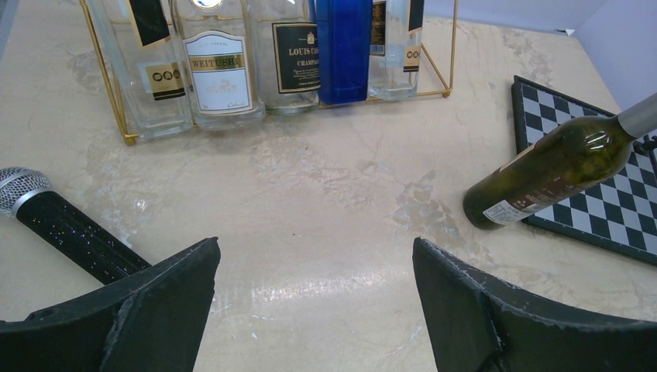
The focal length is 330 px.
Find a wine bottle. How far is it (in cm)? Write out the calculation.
Location: (395, 44)
Edge pixels: (370, 48), (421, 51)
Apparent size = √((421 - 370)² + (51 - 48)²) = 51 px
Real size ≈ 7.6 cm
Depth = focal length · real size / apparent size = 330 · 7.6 / 51 = 49.2 cm
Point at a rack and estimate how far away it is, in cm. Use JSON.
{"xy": [112, 92], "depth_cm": 37.5}
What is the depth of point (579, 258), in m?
0.522
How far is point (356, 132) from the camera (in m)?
0.512
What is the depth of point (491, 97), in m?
0.633
